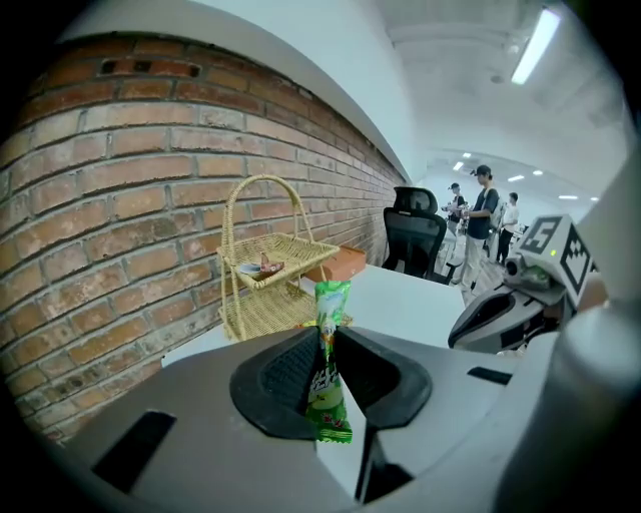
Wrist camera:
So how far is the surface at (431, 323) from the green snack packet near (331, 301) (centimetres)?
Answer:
about 42 cm
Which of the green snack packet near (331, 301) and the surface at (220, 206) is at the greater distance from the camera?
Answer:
the surface at (220, 206)
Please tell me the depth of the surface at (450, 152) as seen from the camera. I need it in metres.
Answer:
about 2.05 m
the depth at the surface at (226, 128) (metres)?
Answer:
about 0.25 m
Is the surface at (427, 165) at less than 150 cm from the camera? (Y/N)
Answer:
N
